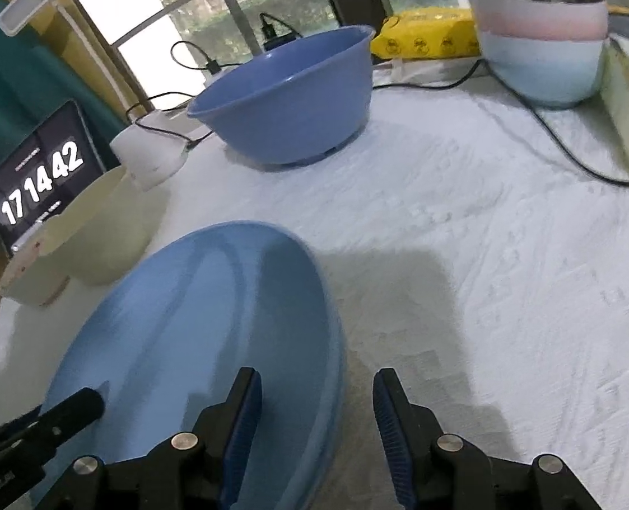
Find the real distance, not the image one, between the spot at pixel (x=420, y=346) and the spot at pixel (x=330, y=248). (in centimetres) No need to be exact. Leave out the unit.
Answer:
8
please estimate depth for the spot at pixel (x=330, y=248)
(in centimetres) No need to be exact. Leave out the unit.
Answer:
20
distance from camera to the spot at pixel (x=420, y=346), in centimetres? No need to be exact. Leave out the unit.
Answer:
13
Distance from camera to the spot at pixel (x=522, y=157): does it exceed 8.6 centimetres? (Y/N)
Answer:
Y.
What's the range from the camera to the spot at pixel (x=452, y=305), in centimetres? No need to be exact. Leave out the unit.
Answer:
14
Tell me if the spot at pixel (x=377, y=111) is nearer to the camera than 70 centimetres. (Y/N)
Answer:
Y.
